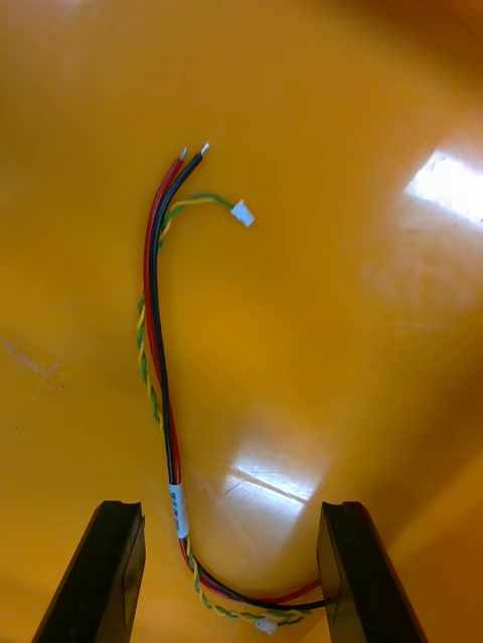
**Question:** Would the spot at (431, 210) be more than 53 mm from the camera in this shot? Write 1 for yes and 0 for no.
**Answer:** 1

**Question:** Not the pixel distance, the real one: how far is the spot at (448, 560) from the spot at (359, 390)? Use a full sentence.
**Answer:** The segment joining the spot at (448, 560) and the spot at (359, 390) has a length of 66 mm.

**Question:** How far is the spot at (359, 390) from where the picture was taken? Use a full sentence.
**Answer:** The estimated depth of the spot at (359, 390) from the camera is 121 mm.

**Question:** What's the distance from my viewpoint to the spot at (439, 150)? Use a full sentence.
**Answer:** The camera sees the spot at (439, 150) at a depth of 96 mm.

**Question:** the depth at the spot at (448, 560)? Use a full sentence.
**Answer:** The camera sees the spot at (448, 560) at a depth of 128 mm.

**Question:** Estimate depth: the spot at (63, 419). Use a full sentence.
**Answer:** In camera coordinates, the spot at (63, 419) has a depth of 128 mm.

